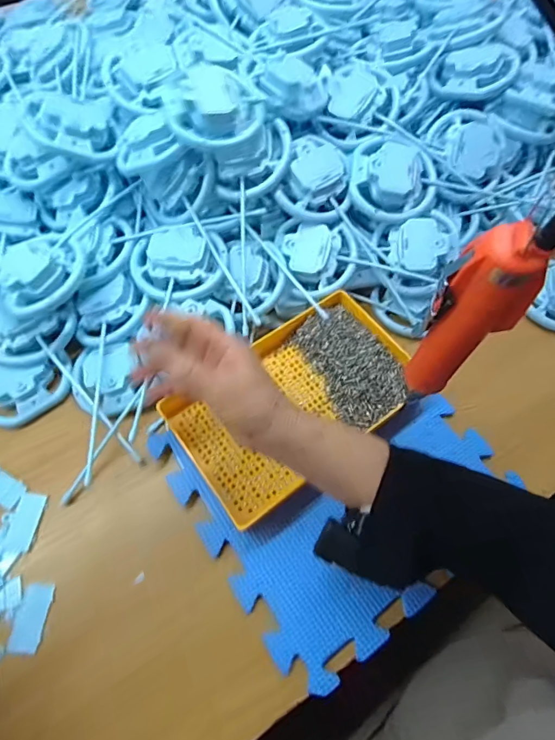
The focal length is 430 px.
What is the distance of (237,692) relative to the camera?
39.1cm

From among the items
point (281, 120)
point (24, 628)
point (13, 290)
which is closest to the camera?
point (24, 628)

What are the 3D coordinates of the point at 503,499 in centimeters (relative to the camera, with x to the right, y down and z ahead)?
(18.0, 10.3, 34.3)

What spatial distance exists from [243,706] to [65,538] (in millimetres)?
222

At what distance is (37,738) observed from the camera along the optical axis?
0.34 meters

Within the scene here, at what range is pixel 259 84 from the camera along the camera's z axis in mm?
472

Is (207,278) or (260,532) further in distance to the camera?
(207,278)

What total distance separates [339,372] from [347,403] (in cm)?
3.5

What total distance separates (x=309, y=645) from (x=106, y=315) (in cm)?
37.4

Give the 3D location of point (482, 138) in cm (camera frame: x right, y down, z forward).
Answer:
(23.9, -27.0, 50.2)

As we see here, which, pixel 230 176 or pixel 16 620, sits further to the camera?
pixel 230 176

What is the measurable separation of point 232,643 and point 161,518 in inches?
5.38

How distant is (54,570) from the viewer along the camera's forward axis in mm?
395

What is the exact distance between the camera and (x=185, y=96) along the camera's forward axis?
42.0 cm

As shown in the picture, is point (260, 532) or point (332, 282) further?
point (332, 282)

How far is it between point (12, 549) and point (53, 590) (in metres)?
0.06

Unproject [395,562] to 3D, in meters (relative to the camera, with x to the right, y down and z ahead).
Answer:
(0.086, 0.140, 0.315)

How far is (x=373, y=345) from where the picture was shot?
0.47 meters

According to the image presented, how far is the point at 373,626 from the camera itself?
0.38 metres

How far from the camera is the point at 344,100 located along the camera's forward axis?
1.675ft

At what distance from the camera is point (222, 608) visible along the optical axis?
0.42 metres

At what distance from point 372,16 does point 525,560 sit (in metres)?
0.68

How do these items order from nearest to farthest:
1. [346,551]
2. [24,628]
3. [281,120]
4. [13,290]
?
[346,551]
[24,628]
[13,290]
[281,120]
